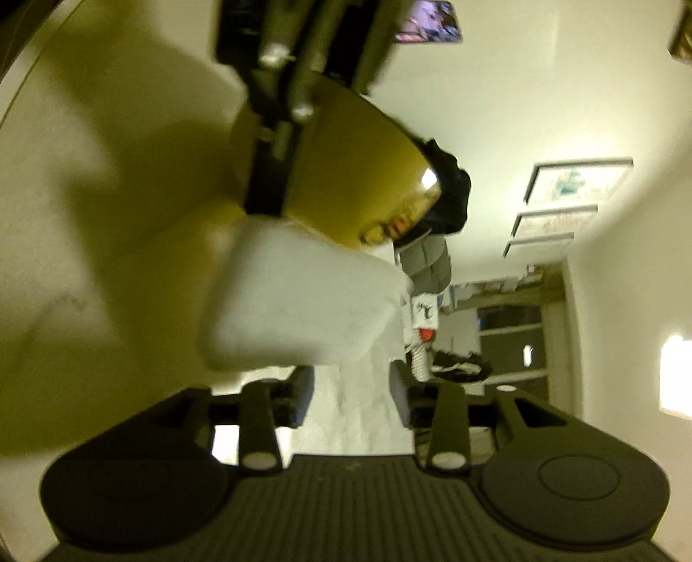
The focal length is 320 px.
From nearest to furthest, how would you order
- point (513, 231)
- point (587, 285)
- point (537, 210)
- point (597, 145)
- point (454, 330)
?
1. point (597, 145)
2. point (537, 210)
3. point (513, 231)
4. point (587, 285)
5. point (454, 330)

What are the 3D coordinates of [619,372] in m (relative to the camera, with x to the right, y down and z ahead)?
(2.780, 0.892, 2.462)

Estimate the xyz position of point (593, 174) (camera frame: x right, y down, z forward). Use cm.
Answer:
(146.3, -70.0, 148.9)

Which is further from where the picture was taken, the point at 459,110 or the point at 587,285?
the point at 587,285

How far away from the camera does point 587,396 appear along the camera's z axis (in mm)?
2991

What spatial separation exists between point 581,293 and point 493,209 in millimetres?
2079

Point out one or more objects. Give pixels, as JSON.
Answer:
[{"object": "cloth", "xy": [299, 298]}]

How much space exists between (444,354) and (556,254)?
174.5 cm

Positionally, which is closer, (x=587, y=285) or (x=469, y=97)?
(x=469, y=97)

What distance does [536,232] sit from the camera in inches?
97.36

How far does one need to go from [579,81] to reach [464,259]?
2.411m

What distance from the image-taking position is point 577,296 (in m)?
3.152

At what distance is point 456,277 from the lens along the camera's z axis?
3633mm

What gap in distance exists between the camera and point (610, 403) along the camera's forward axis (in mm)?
2604

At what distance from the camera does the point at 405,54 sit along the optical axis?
879 mm

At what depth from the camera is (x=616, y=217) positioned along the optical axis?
205.0 centimetres

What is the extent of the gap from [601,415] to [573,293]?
154.7 cm

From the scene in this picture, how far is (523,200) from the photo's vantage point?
1.938m
